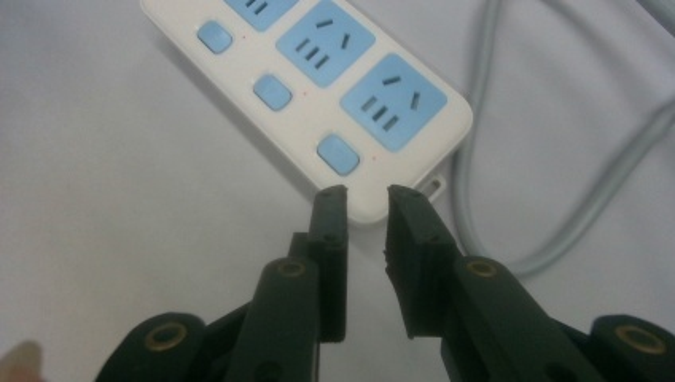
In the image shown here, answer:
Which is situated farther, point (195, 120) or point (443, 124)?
point (195, 120)

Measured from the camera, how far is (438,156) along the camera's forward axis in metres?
0.142

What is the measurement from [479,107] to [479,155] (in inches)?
0.93

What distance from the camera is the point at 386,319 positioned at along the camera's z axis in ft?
0.521

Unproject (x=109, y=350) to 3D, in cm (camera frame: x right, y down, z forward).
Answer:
(-11.2, 7.9, 16.8)

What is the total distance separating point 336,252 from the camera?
2.96 inches

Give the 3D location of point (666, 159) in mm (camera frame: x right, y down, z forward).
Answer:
(152, -14, 159)

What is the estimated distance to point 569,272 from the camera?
15.4 centimetres

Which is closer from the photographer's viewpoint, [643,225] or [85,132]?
[643,225]

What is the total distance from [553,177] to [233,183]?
15.7cm

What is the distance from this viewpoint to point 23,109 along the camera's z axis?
0.659ft

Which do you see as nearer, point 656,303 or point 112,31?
point 656,303

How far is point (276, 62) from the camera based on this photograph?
15.7cm

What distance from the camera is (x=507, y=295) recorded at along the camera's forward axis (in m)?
0.063

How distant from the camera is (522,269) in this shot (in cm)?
15.4

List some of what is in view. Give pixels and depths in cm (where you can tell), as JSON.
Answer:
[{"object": "strip", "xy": [319, 88], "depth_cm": 15.2}, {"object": "cable", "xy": [567, 242]}]

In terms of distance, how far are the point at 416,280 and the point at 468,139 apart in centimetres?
11.3

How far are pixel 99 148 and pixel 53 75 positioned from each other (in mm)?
59
